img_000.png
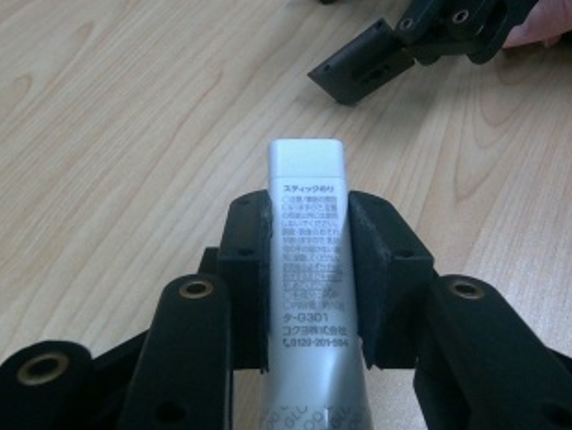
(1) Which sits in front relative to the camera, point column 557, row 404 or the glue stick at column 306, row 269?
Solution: point column 557, row 404
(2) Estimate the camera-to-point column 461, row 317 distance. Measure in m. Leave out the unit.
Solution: 0.066
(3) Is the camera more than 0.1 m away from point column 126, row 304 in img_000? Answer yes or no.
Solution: Yes
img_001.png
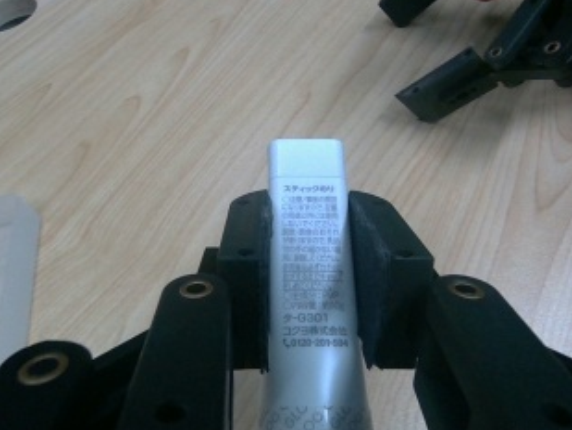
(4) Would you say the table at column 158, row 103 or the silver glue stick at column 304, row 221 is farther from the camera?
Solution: table
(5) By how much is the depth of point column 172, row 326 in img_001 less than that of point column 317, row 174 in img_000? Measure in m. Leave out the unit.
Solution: 0.041
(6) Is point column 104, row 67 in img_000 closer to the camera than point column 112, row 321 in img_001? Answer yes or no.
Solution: No
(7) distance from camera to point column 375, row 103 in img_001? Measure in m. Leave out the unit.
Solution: 0.223
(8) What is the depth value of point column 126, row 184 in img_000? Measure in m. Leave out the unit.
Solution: 0.172
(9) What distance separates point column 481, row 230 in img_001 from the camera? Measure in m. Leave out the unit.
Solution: 0.179
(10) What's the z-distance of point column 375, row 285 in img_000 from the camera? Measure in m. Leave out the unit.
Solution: 0.080
